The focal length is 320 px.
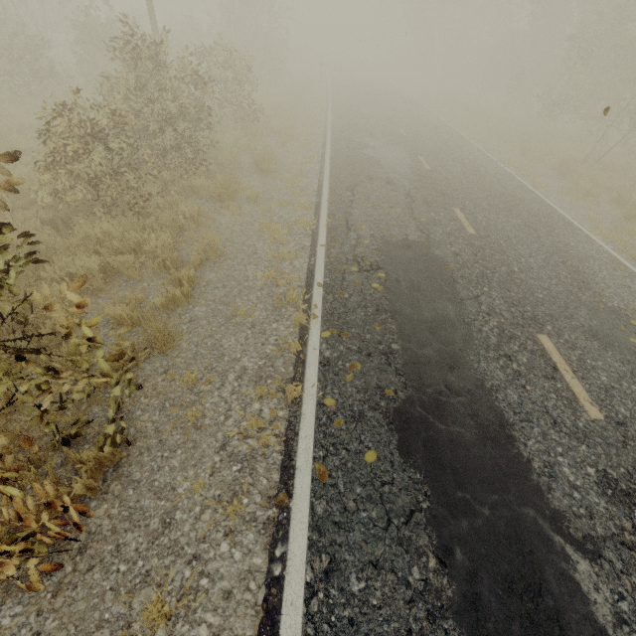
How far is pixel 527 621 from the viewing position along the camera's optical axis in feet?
8.31

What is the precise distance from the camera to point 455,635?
2457 mm

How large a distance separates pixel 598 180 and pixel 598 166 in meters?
1.41

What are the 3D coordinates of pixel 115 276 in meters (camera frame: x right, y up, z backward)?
(-3.74, 0.76, -5.89)

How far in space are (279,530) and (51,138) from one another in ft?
26.4

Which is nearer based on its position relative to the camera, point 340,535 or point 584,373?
point 340,535

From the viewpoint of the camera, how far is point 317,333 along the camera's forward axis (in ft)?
16.0

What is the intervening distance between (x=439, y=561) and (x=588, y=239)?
9.17 meters

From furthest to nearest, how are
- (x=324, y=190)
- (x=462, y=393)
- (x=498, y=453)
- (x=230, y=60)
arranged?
(x=230, y=60)
(x=324, y=190)
(x=462, y=393)
(x=498, y=453)

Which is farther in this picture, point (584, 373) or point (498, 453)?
point (584, 373)

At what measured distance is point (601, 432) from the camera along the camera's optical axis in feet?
12.6

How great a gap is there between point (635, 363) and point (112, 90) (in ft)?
44.6

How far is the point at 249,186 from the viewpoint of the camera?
9.50m

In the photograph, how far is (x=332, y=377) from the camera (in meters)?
4.27

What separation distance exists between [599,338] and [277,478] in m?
5.53

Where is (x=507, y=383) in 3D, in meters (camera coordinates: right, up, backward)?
(2.57, -0.89, -4.32)

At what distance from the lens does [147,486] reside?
3.25m

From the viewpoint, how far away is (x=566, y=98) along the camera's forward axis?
16875mm

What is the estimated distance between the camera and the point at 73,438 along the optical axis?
132 inches

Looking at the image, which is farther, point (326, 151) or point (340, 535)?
point (326, 151)

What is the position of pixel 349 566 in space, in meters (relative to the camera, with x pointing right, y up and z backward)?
(0.27, -2.15, -2.75)

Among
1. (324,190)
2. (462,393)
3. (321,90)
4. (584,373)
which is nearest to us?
(462,393)

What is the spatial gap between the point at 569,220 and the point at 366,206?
6.10 metres
